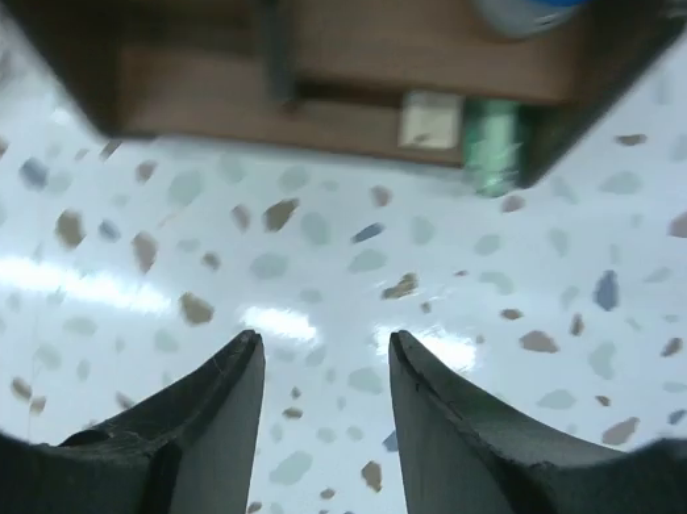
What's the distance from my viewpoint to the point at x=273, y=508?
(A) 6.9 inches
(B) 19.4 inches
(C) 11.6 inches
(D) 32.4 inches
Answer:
(C)
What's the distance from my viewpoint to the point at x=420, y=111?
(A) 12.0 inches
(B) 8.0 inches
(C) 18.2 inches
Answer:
(B)
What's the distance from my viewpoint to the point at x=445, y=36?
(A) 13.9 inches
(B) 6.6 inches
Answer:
(B)
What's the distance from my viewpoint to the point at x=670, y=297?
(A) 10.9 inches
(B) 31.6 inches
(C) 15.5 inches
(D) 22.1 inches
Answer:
(A)
